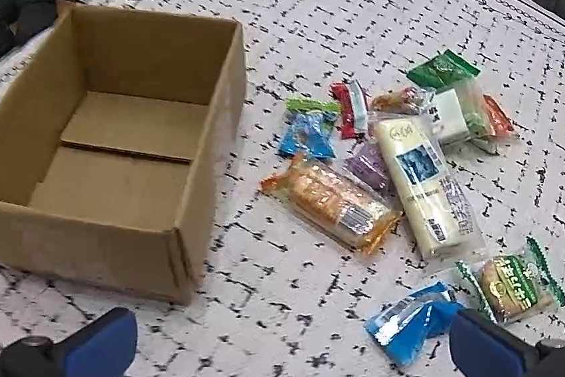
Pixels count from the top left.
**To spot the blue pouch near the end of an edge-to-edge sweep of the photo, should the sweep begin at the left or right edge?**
Left

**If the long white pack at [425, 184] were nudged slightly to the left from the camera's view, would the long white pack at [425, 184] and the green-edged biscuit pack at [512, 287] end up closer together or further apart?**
Further apart

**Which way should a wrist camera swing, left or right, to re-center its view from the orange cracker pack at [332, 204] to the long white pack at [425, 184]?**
Right

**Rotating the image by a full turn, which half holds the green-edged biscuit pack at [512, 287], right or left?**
Right

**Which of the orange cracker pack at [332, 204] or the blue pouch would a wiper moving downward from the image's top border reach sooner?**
The orange cracker pack

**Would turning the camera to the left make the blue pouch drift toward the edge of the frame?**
Yes

